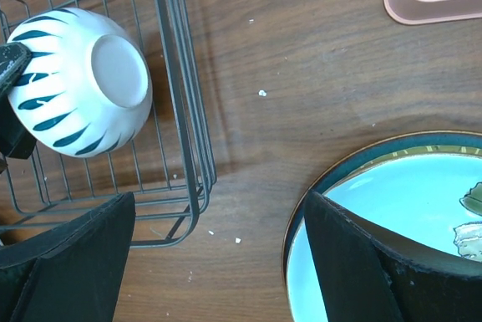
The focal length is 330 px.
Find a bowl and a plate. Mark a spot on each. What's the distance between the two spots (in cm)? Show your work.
Bowl: pixel (82, 94), depth ≈ 20.9 cm
Plate: pixel (413, 183), depth ≈ 21.8 cm
Offset across the image ≈ 22.5 cm
Depth offset = 21.8 − 20.9 = 0.9 cm
Straight-line distance = √(offset across the image² + depth offset²) = √(22.5² + 0.9²) = 22.5 cm
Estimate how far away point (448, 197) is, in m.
0.22
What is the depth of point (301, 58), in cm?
27.0
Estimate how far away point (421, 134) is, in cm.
22.3
